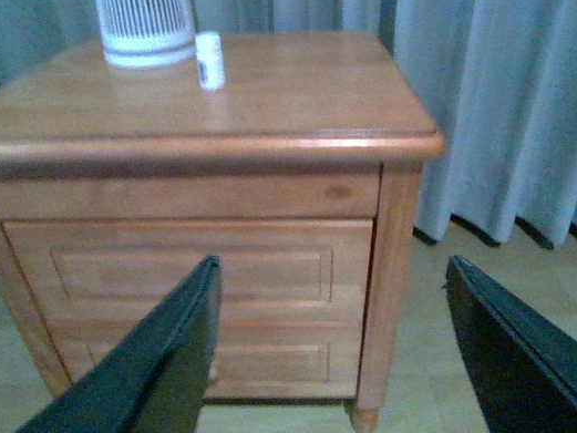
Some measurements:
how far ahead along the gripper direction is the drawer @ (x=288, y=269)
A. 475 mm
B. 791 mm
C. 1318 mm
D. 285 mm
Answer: D. 285 mm
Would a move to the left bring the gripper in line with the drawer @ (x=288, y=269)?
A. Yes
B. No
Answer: A. Yes
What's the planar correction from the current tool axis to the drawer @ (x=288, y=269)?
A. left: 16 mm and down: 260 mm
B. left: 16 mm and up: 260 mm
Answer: A. left: 16 mm and down: 260 mm
